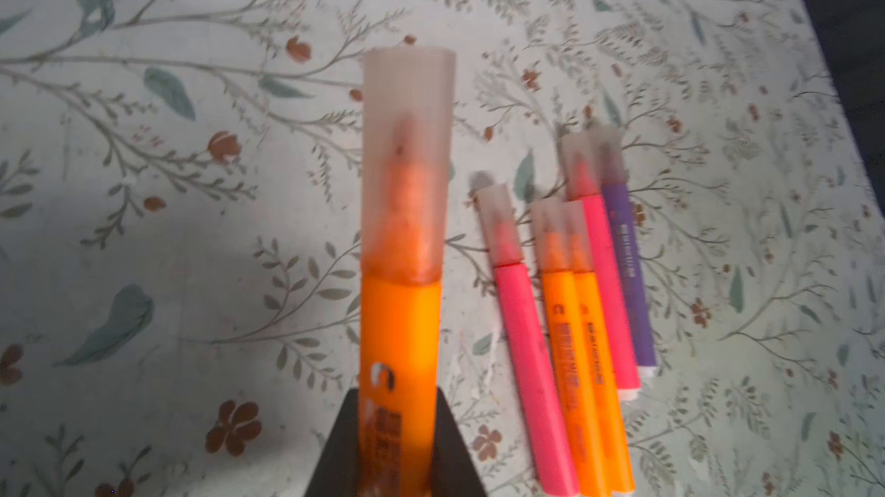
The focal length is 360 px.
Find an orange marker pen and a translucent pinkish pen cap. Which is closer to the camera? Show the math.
Orange marker pen: pixel (393, 488), depth: about 6.2 cm
Translucent pinkish pen cap: pixel (578, 142), depth: about 20.5 cm
Comparison: 6.2 < 20.5
Answer: orange marker pen
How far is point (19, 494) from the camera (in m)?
0.099
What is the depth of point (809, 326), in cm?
28.3
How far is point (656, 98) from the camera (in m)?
0.263
